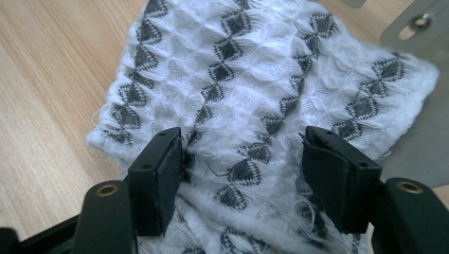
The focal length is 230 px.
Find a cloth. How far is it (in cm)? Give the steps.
Position in the image: (254, 79)
Opposite edges: (95, 127), (409, 127)
Size in pixels = 409 - 95 = 314 px
Real size ≈ 12.8 cm
Distance = focal length · real size / size in pixels = 230 · 12.8 / 314 = 9.4 cm
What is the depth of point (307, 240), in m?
0.080
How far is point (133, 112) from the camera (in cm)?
9.4
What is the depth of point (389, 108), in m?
0.096
